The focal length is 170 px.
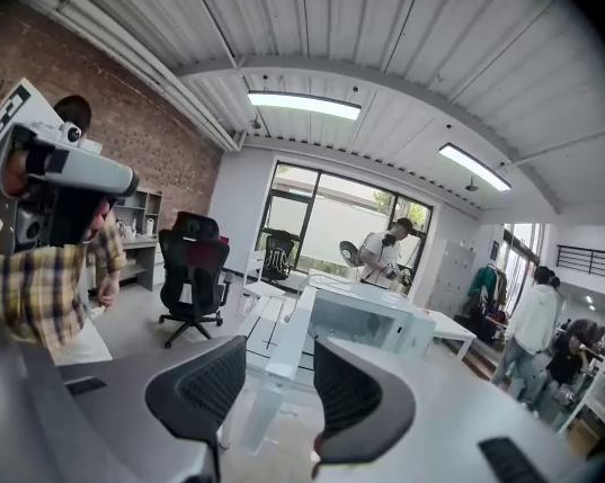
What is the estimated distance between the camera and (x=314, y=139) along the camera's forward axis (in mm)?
2920

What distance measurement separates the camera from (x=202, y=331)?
1.229 metres

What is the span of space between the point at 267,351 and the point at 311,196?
3.374 metres

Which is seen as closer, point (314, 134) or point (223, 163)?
point (314, 134)

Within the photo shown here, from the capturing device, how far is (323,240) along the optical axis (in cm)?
368.5

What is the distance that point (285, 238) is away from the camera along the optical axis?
11.223ft

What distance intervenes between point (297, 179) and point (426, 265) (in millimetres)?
3269

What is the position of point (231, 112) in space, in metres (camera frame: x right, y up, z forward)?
(-1.132, 2.238, 2.386)

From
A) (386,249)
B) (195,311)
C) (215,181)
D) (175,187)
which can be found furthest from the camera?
(215,181)

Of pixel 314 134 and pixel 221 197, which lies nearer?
pixel 314 134

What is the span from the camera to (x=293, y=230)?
3.657m

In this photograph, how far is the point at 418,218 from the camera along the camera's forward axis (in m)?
3.576

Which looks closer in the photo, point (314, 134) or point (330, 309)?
point (330, 309)

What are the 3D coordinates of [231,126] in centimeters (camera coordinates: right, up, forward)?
(-134.0, 232.3, 289.0)

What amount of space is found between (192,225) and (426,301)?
395.7 cm

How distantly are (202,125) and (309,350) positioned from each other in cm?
320.8

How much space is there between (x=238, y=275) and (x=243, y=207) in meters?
1.457

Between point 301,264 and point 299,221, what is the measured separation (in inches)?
36.80

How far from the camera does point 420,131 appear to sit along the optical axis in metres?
1.868

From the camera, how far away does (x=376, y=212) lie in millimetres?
3627

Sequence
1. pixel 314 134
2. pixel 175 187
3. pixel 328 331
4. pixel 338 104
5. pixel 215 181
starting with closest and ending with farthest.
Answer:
pixel 328 331 < pixel 338 104 < pixel 175 187 < pixel 314 134 < pixel 215 181

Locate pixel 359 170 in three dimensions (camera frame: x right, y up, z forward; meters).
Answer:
(1.155, 1.414, 3.263)

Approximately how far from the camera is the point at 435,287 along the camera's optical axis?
2881mm
